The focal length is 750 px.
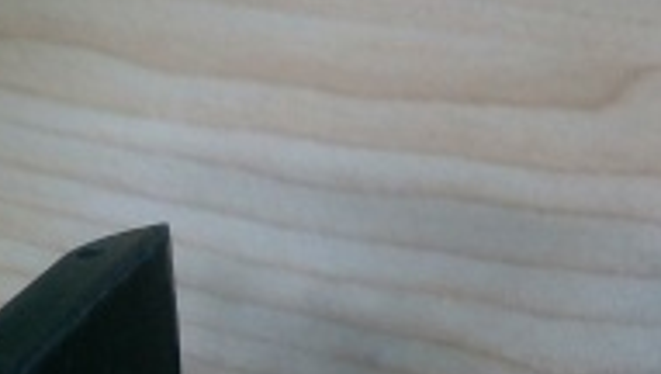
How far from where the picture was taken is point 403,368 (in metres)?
0.116

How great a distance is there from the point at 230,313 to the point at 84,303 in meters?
0.053

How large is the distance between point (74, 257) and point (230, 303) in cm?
4.4

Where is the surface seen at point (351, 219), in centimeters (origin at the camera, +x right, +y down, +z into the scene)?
(0.4, 0.6, 13.2)

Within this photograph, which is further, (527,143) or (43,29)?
(43,29)

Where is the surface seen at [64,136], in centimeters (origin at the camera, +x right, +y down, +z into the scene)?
(-5.0, -0.9, 14.8)

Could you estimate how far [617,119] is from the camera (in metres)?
0.137

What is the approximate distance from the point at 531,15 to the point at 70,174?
0.311 ft

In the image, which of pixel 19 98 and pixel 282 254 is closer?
pixel 282 254

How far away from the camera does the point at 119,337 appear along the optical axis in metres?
0.078

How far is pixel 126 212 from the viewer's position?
0.450 ft

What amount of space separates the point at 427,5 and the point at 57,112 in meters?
0.076

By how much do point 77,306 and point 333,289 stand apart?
0.191 ft

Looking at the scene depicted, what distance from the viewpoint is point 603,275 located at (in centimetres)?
12.1

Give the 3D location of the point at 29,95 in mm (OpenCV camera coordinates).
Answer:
(-58, -18, 154)

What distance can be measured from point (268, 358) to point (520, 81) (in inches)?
2.81

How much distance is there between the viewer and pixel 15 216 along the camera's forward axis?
13.9 cm

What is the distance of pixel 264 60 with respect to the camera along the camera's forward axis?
0.153m

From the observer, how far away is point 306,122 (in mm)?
144

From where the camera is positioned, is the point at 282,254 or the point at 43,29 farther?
the point at 43,29

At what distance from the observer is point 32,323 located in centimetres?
7.0
